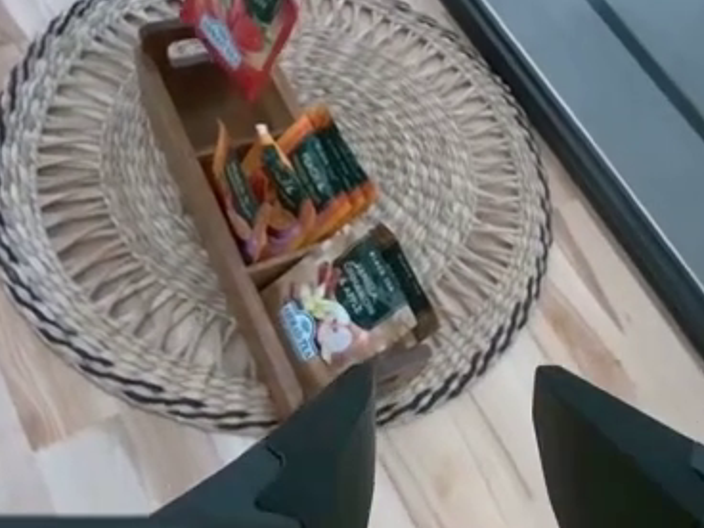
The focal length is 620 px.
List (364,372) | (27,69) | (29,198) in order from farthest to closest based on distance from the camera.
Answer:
(27,69) > (29,198) > (364,372)

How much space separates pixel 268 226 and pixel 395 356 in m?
0.104

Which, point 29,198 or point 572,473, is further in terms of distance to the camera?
point 29,198

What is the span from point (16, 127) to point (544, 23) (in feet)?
5.846

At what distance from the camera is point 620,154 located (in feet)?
5.486

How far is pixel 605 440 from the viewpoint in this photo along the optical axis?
0.245 ft

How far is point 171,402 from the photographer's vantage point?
0.338m

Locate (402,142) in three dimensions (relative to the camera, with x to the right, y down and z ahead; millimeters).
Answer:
(37, -88, 451)

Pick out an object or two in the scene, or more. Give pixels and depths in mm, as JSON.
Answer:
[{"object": "brown three-compartment wooden tray", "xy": [284, 381], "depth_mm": 309}]

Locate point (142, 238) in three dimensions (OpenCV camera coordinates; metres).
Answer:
(-0.123, -0.015, 0.378)

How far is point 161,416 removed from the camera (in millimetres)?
337

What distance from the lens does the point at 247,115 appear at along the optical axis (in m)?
0.416

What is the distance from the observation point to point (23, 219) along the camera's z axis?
0.368 metres

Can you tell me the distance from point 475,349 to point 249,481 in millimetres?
336

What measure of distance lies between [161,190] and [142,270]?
0.056 metres

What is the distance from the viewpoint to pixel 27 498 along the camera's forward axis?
12.13 inches

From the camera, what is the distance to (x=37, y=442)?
32.0cm

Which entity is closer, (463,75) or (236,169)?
(236,169)
